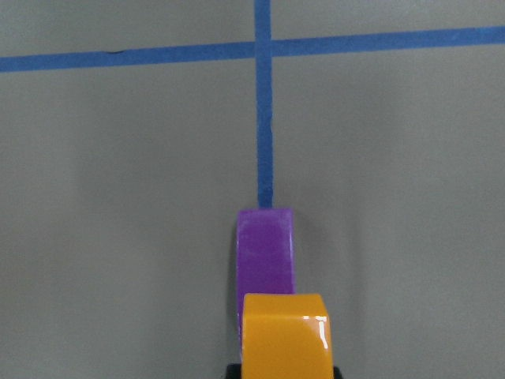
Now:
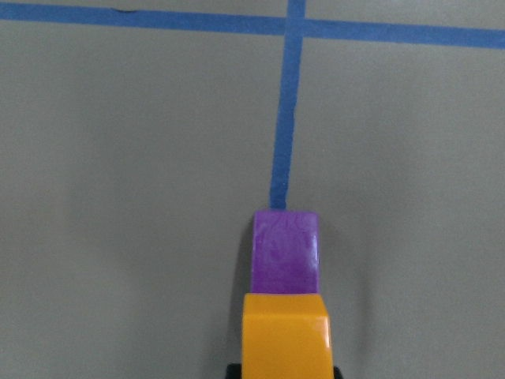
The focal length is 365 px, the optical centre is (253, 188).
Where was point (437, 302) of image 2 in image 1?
[417, 282]
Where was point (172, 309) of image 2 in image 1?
[183, 309]
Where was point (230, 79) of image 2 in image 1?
[211, 102]
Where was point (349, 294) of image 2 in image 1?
[337, 282]
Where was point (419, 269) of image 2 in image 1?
[397, 254]
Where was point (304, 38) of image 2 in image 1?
[273, 57]
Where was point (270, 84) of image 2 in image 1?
[247, 102]
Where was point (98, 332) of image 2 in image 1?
[121, 335]
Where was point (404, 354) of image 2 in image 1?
[392, 331]
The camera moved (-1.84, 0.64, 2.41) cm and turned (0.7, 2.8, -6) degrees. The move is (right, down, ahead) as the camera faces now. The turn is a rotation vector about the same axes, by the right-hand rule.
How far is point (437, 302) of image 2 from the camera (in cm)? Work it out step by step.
Same point in image 1: (417, 282)
Lens distortion: small
Corrected for the turn = (417, 282) rotated by (-0.7, -2.8, 6) degrees = (386, 300)
Disparity in x = 386 − 437 = -51 px
Pixels from centre = 386 − 253 = 133 px
Depth = (focal length × move right − pixels from centre × move ahead) / disparity = (365 × (-1.84) − 133 × 2.41) / (-51) = (-671.6 − 320.53) / (-51) = -992.13 / (-51) = 19.5 cm
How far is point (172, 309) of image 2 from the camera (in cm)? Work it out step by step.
Same point in image 1: (183, 309)
Lens distortion: small
Corrected for the turn = (183, 309) rotated by (-0.7, -2.8, 6) degrees = (151, 306)
Disparity in x = 151 − 172 = -21 px
Pixels from centre = 151 − 253 = -102 px
Depth = (focal length × move right − pixels from centre × move ahead) / disparity = (365 × (-1.84) − (-102) × 2.41) / (-21) = (-671.6 − (-245.82)) / (-21) = -425.78 / (-21) = 20.3 cm
